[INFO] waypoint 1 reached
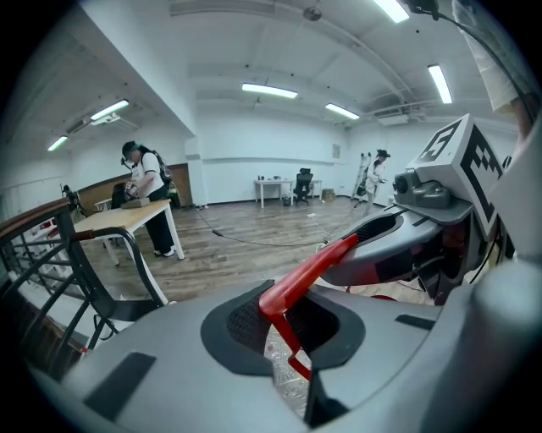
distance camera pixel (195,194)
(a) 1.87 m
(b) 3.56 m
(b) 3.56 m
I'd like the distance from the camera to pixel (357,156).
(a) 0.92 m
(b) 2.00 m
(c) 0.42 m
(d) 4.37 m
(d) 4.37 m
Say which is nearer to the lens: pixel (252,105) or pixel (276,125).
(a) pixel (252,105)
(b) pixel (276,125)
(a) pixel (252,105)
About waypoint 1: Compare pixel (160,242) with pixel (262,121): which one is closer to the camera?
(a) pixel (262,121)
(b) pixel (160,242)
(b) pixel (160,242)
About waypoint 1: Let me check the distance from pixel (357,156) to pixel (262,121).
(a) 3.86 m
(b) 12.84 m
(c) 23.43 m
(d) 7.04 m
(a) 3.86 m
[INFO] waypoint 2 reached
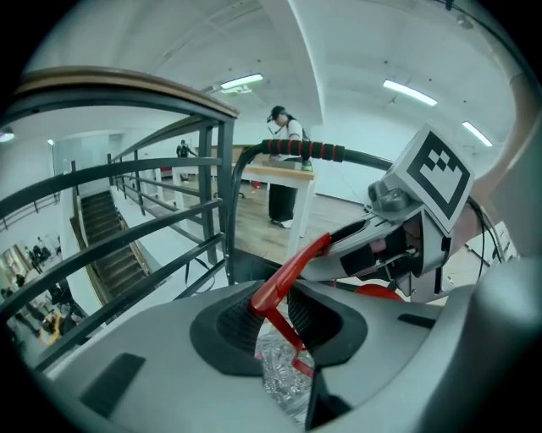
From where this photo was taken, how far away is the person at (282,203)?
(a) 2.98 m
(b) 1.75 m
(b) 1.75 m
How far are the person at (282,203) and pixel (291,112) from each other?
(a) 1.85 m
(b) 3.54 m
(b) 3.54 m
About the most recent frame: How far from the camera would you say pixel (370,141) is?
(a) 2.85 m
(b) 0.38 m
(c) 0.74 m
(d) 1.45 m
(a) 2.85 m
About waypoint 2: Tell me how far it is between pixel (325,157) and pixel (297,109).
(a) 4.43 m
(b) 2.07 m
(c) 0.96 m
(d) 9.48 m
(a) 4.43 m
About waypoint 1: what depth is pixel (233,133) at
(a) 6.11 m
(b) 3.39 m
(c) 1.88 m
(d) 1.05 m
(b) 3.39 m
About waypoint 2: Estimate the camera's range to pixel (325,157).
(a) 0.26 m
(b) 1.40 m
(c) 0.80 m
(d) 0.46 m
(a) 0.26 m
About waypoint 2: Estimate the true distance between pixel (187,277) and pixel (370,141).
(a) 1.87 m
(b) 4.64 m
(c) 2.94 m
(b) 4.64 m
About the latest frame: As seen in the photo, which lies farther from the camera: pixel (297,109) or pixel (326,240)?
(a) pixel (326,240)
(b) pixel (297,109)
(b) pixel (297,109)
